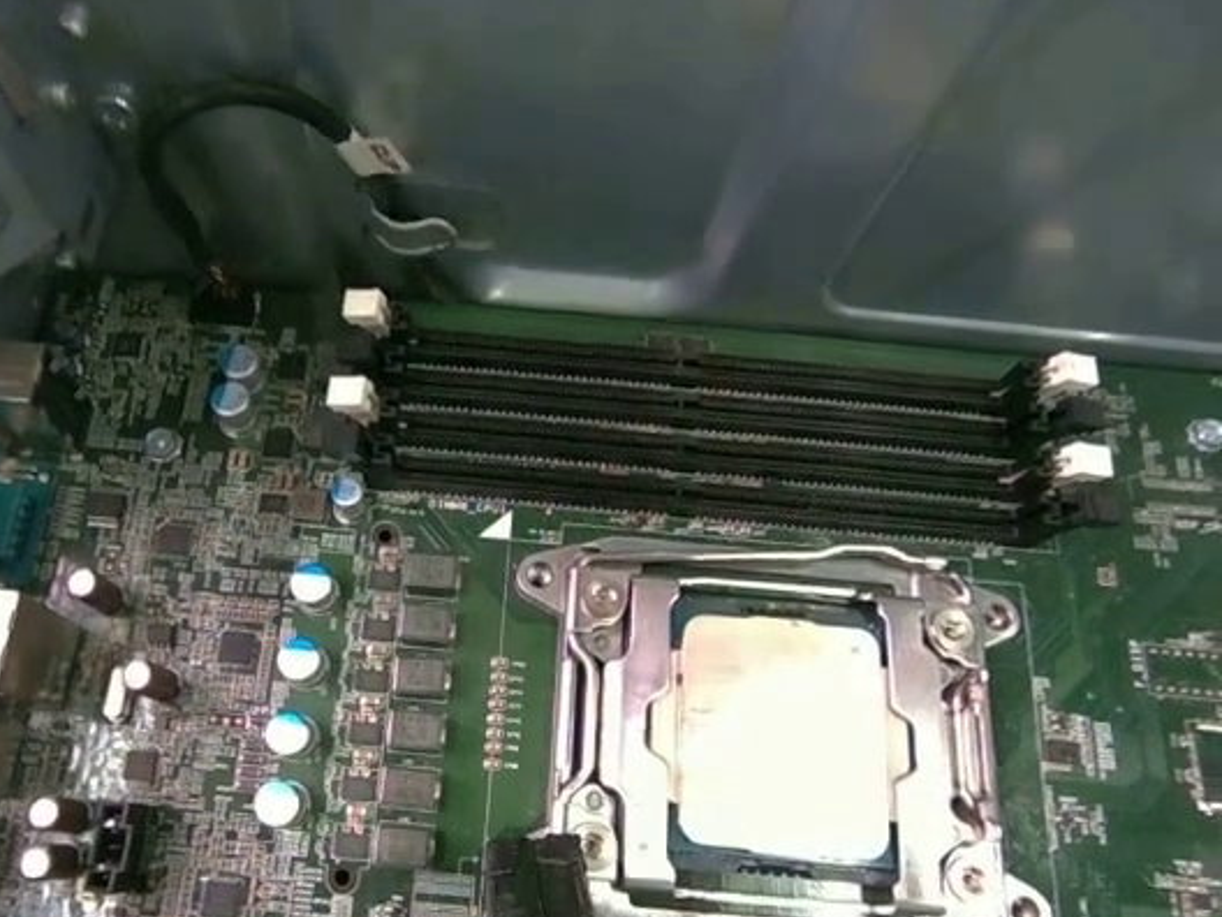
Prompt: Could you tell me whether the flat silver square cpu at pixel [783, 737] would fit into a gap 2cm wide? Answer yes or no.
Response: no

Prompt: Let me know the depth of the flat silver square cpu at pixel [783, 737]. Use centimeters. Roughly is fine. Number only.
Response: 17

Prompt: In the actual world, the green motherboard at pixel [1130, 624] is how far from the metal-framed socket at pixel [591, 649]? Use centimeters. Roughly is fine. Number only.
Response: 11

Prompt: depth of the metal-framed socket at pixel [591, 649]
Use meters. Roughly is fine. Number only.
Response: 0.18

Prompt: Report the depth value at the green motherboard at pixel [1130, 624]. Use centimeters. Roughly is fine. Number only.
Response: 19

